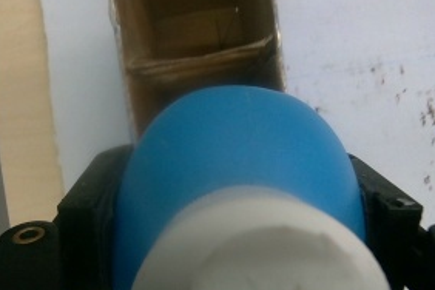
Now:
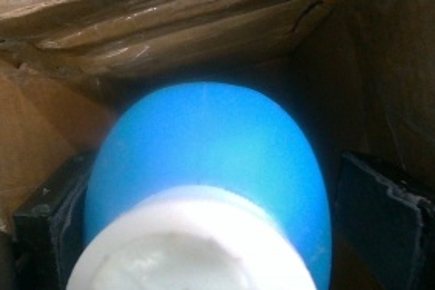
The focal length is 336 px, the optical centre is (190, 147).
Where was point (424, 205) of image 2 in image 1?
on the gripper
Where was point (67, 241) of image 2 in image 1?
on the gripper
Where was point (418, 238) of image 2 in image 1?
on the gripper
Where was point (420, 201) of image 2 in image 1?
on the gripper
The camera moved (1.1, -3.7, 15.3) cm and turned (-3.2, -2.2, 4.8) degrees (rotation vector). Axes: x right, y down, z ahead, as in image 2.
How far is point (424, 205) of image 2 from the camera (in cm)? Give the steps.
In image 1: it moves with the camera, so can't triangulate
Estimated depth ≈ 6.2 cm
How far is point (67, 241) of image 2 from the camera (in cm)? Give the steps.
In image 1: it moves with the camera, so can't triangulate
Estimated depth ≈ 6.7 cm
